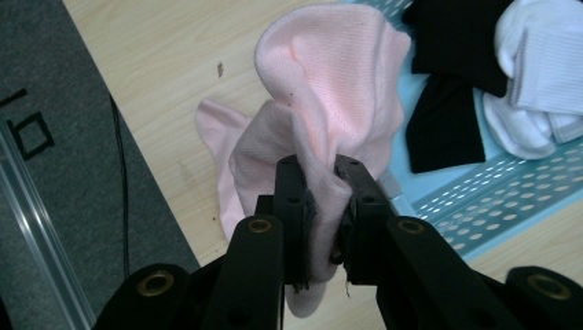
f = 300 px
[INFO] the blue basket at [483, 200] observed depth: 27.5 cm.
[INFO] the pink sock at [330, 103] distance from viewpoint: 9.2 cm.
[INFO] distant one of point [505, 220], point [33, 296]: Point [33, 296].
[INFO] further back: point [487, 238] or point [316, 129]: Point [487, 238].
